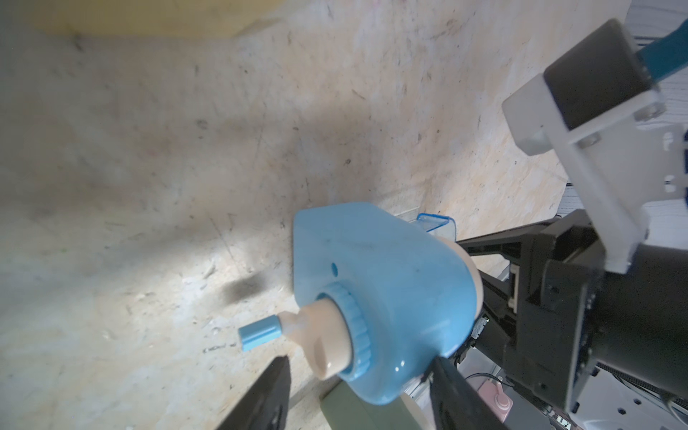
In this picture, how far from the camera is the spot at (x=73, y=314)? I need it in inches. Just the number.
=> 3.3
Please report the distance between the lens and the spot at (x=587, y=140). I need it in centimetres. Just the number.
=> 9.0
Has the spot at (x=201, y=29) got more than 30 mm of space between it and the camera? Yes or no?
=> Yes.
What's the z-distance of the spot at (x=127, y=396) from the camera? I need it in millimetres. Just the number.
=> 107
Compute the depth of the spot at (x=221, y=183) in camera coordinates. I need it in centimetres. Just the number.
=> 9.8
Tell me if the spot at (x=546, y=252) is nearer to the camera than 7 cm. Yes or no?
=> No.
